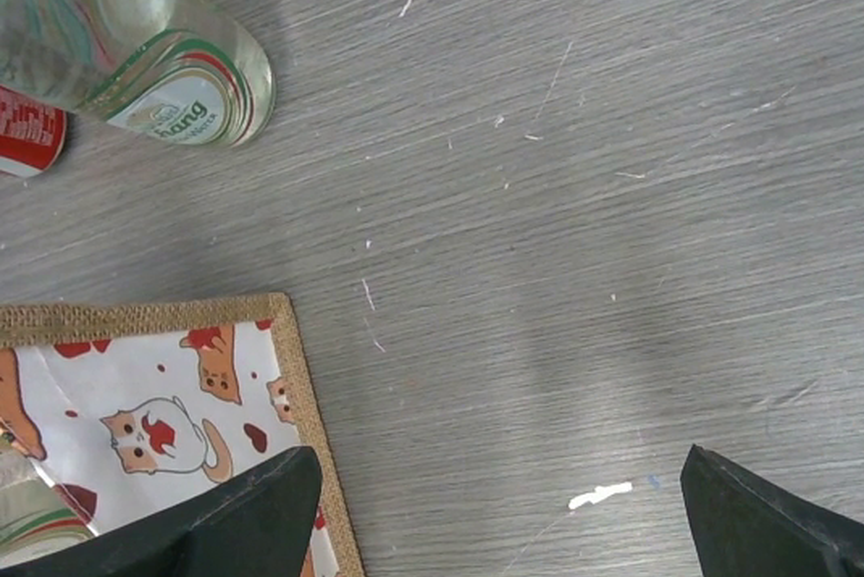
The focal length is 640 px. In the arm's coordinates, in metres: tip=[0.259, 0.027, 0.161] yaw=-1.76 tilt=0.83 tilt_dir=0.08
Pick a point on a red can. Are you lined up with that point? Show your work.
Red can: pixel (34, 128)
Going straight down, the gripper lands at: (597, 399)
Offset right in the picture ≈ -0.296 m
Offset up in the picture ≈ 0.141 m
Picture right, in the arm's axes = (cos(yaw), sin(yaw)) = (cos(-1.76), sin(-1.76)) = (-0.188, -0.982)
Picture up, in the arm's axes = (-sin(yaw), cos(yaw)) = (0.982, -0.188)
Move = offset right · picture right + offset up · picture up = -0.296 · (-0.188, -0.982) + 0.141 · (0.982, -0.188) = (0.194, 0.264) m
Goal = tip + move = (0.259, 0.027) + (0.194, 0.264) = (0.453, 0.291) m
Distance to move = √(0.194² + 0.264²) = 0.328 m
Lined up (within 0.02 m)? 0.328 ≥ 0.02, so no
